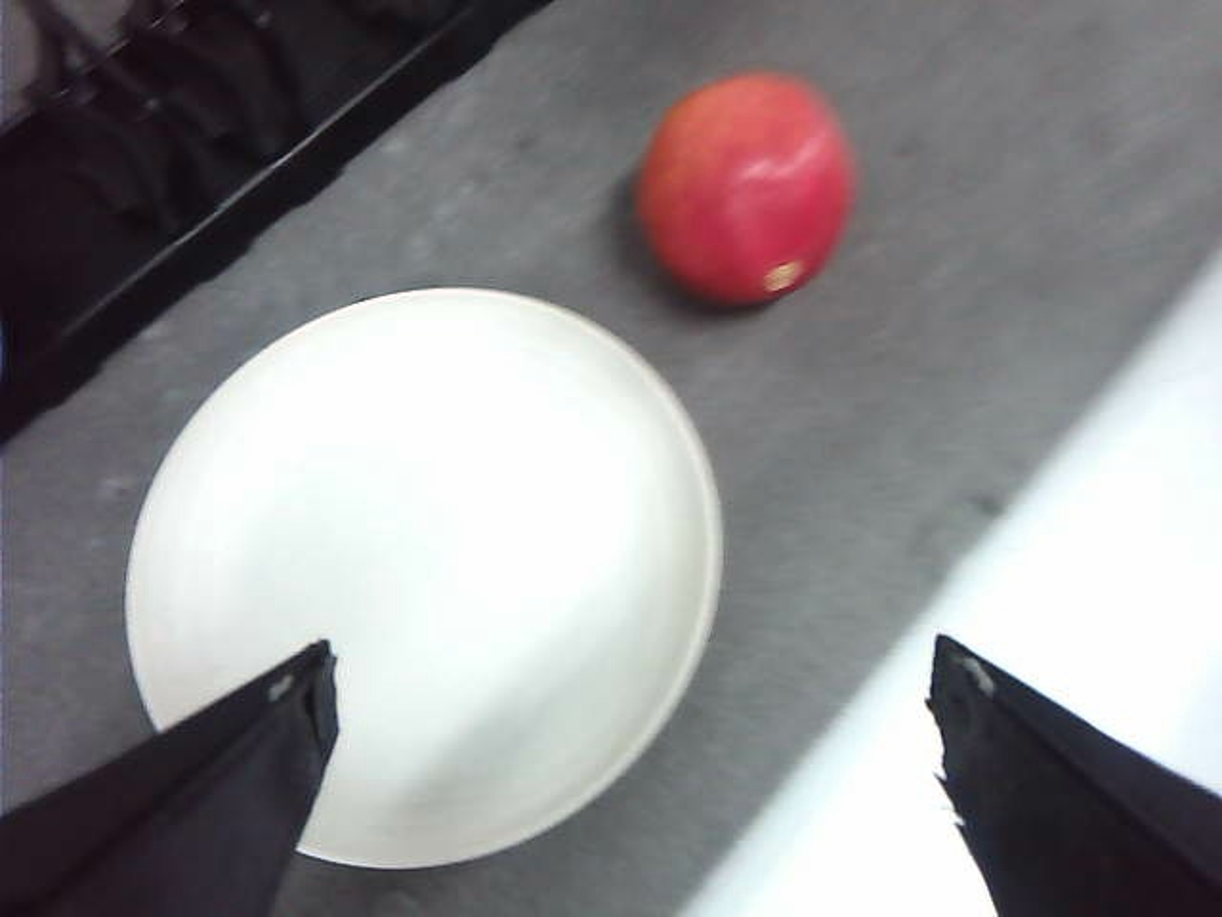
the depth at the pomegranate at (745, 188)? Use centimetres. 30.3 cm
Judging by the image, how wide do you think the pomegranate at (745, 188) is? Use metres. 0.082 m
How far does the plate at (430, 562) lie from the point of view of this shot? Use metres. 0.325 m
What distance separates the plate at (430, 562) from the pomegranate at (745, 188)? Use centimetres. 17.7 cm
